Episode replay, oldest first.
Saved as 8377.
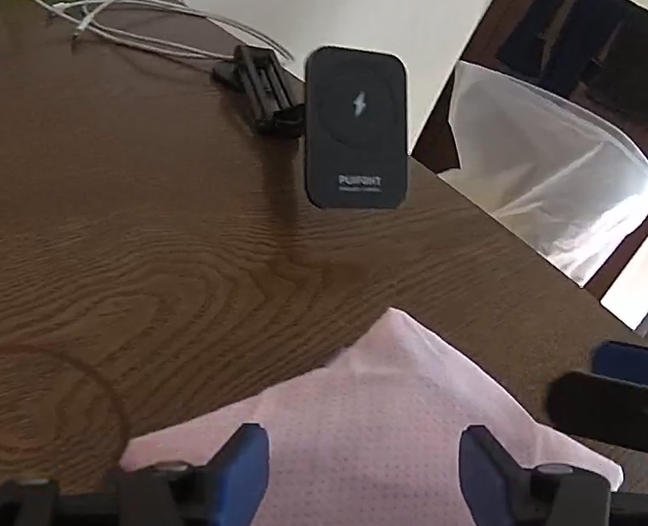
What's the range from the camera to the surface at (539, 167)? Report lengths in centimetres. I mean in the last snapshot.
about 69.0 cm
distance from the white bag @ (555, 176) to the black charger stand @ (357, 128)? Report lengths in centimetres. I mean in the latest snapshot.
about 41.0 cm
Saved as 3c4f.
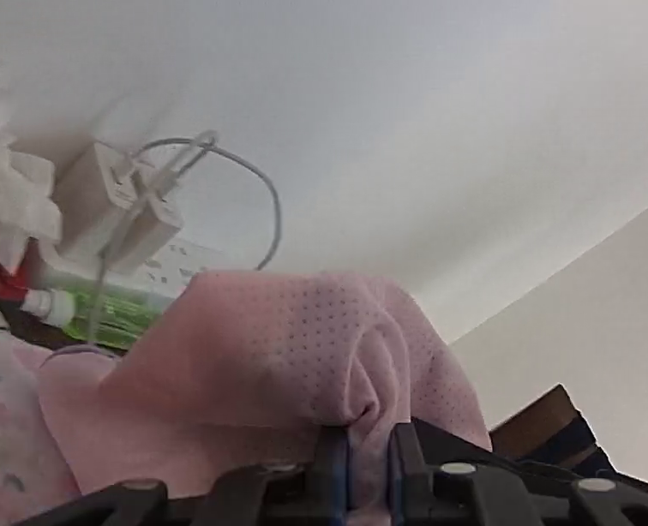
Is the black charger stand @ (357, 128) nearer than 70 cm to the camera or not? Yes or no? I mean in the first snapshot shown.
yes
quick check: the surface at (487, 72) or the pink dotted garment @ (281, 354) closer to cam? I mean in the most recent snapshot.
the pink dotted garment @ (281, 354)
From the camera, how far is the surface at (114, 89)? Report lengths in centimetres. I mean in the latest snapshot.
about 35.2 cm
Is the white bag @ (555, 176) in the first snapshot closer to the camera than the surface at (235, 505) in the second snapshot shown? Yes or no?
no
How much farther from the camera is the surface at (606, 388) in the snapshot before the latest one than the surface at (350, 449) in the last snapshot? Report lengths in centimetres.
2.8 cm
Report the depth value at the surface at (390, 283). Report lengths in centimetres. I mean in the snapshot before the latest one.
about 33.2 cm
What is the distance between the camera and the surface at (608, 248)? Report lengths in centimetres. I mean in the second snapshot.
about 109.0 cm
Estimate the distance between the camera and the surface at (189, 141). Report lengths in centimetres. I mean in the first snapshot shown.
about 39.3 cm
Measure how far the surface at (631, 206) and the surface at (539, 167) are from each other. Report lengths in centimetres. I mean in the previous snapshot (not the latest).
about 11.8 cm
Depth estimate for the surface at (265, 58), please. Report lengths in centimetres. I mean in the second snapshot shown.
about 38.8 cm
